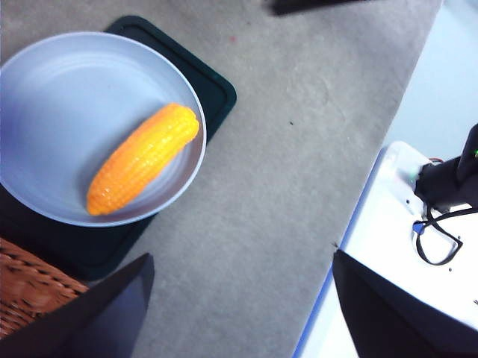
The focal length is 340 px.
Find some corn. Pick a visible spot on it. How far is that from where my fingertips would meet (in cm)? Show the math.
Where the fingertips would meet: pixel (247, 260), depth ≈ 12.3 cm
Corn: pixel (143, 156), depth ≈ 31.8 cm
Ahead = object depth − fingertip depth = 31.8 − 12.3 = 19.5 cm
Right of the fingertips ≈ -9.5 cm
Down from the fingertips ≈ -5.1 cm
Total distance = √(ahead² + right² + down²) = √(19.5² + (-9.5)² + (-5.1)²) = 22.3 cm
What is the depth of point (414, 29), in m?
0.581
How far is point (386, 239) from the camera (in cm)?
44.2
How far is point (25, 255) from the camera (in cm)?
25.9
